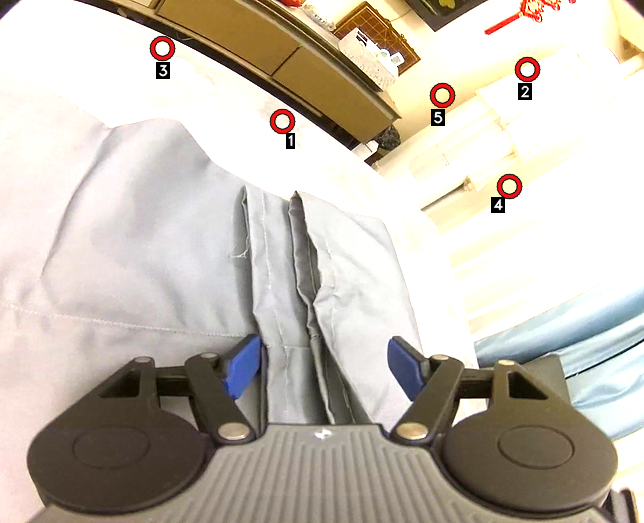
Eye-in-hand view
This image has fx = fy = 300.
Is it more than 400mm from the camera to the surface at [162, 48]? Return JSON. {"result": false}
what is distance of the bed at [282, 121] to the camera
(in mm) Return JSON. {"result_mm": 289}
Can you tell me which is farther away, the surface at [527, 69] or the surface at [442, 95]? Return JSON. {"result": "surface at [442, 95]"}
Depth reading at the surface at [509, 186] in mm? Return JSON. {"result_mm": 1443}
